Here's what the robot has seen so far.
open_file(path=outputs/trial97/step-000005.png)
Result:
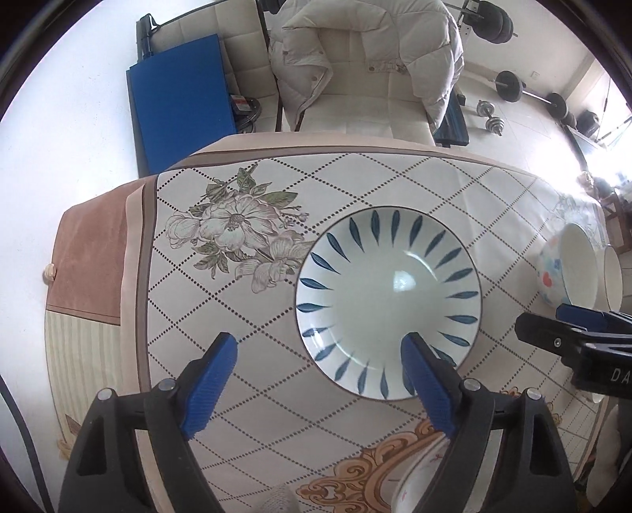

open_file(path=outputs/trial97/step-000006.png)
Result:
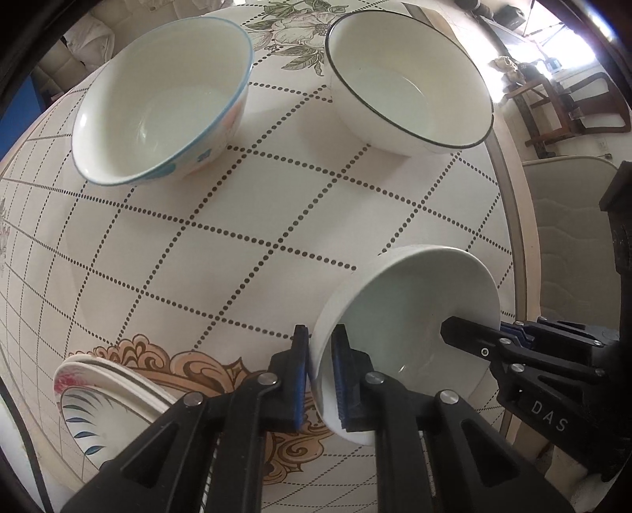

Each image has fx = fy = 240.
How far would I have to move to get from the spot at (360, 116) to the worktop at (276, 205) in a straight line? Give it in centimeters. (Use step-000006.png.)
7.3 centimeters

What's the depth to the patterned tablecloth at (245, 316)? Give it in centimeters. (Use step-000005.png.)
22.8 centimeters

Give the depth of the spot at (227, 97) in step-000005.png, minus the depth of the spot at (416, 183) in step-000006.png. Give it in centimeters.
35.5 centimeters

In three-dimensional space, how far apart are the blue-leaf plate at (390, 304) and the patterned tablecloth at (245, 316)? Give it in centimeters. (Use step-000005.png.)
14.0 centimeters

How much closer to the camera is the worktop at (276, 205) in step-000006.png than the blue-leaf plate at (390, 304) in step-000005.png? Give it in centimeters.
7.7 centimeters

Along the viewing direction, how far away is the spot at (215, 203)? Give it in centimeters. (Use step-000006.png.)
14.0 centimeters

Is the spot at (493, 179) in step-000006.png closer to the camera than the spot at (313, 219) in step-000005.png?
yep

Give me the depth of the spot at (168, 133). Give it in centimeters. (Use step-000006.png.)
12.9 centimeters

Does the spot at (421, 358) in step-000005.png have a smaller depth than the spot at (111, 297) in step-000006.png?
yep

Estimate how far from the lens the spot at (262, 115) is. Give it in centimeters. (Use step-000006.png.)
13.7 centimeters

